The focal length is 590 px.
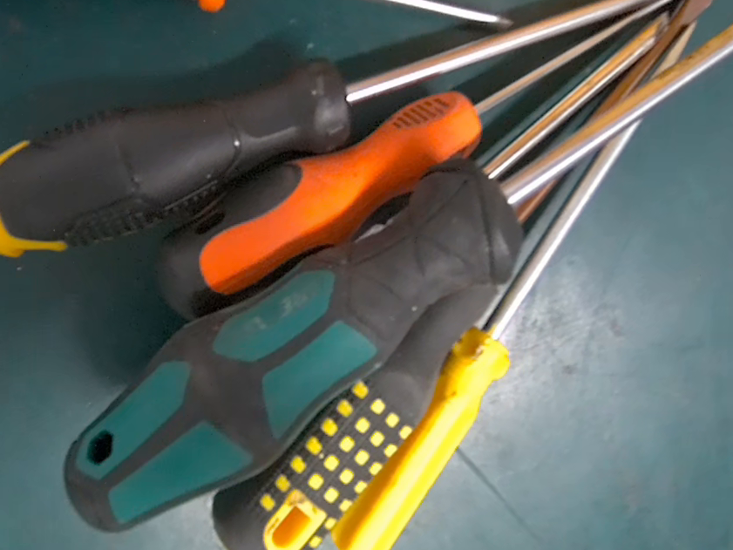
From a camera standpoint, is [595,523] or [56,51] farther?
[595,523]

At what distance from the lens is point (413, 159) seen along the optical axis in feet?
0.459

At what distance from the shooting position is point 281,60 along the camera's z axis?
14.5 centimetres

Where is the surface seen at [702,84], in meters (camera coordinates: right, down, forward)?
(0.092, -0.050, 0.179)

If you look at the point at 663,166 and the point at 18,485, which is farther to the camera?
the point at 663,166

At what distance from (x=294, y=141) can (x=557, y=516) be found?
0.450ft

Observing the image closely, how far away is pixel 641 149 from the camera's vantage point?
17.8cm

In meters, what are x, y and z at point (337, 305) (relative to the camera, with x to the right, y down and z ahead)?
(-0.007, 0.006, 0.119)

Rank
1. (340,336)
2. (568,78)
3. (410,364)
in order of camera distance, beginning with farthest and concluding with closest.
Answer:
(568,78) → (410,364) → (340,336)

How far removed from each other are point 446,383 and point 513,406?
0.036 meters

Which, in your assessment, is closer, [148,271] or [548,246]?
[148,271]

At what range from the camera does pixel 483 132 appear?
163 mm

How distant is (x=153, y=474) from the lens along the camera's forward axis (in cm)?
10.9

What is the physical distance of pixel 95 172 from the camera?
0.117 meters

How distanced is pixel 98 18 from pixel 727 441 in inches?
8.61

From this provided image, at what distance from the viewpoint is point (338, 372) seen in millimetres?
118

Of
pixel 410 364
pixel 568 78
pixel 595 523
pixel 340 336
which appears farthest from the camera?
pixel 595 523

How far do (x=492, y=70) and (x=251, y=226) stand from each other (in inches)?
3.09

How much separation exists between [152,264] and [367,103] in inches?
2.66

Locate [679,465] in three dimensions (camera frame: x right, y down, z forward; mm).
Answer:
(96, 56, 201)

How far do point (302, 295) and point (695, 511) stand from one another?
16.1cm

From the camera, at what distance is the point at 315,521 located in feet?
0.455

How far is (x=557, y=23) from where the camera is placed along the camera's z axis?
0.530ft
